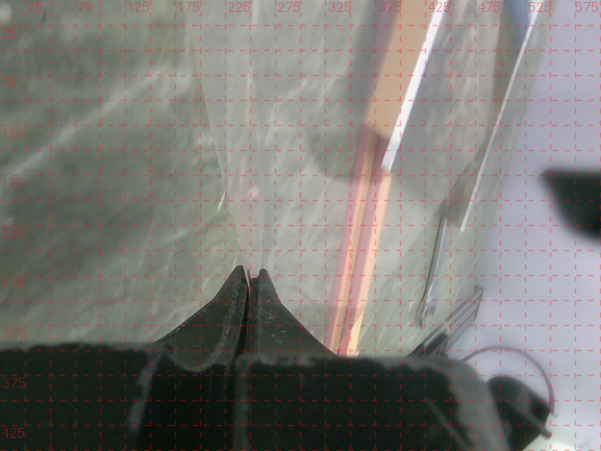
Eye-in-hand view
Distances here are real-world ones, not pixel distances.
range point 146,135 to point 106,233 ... 4.2 cm
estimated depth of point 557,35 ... 63.9 cm
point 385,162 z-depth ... 29.0 cm
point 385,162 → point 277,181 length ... 9.7 cm
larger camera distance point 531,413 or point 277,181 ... point 531,413
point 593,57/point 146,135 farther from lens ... point 593,57
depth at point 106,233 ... 15.5 cm
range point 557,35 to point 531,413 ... 54.2 cm
